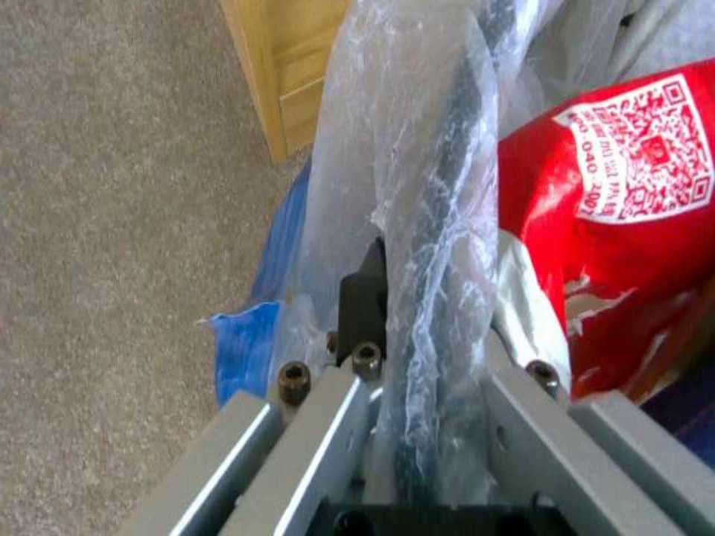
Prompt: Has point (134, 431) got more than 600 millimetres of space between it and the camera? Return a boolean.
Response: False

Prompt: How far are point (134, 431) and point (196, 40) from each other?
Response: About 299 millimetres.

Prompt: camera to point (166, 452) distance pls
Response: Looks like 327 millimetres.

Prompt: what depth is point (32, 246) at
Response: I'd estimate 337 millimetres.

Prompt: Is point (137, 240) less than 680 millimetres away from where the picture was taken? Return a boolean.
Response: True

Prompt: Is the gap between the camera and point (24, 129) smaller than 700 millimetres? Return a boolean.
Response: True

